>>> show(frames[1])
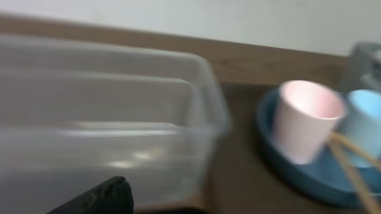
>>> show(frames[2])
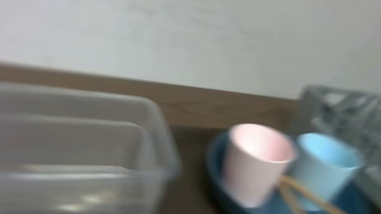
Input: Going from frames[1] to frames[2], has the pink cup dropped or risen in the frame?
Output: dropped
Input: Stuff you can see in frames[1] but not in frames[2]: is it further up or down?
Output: down
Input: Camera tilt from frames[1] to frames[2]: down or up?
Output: up
